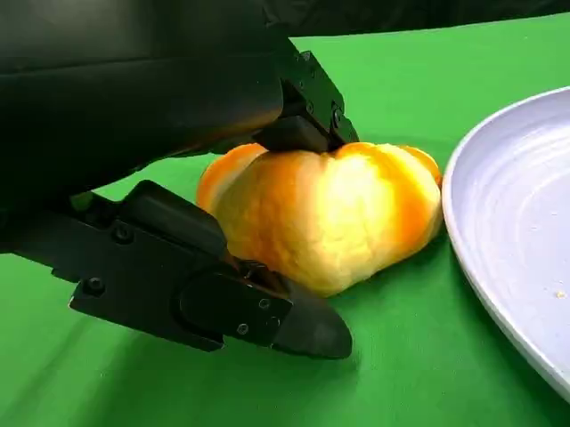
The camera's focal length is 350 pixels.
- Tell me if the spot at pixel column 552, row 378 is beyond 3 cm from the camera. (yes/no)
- Yes
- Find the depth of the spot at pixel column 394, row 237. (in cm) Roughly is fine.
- About 13 cm
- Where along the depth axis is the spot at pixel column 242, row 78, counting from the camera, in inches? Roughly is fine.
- About 3 in
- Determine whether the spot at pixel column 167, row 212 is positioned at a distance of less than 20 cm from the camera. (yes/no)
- Yes
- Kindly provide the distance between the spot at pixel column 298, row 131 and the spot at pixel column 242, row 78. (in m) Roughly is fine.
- About 0.04 m
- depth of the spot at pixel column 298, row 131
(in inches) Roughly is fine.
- About 5 in
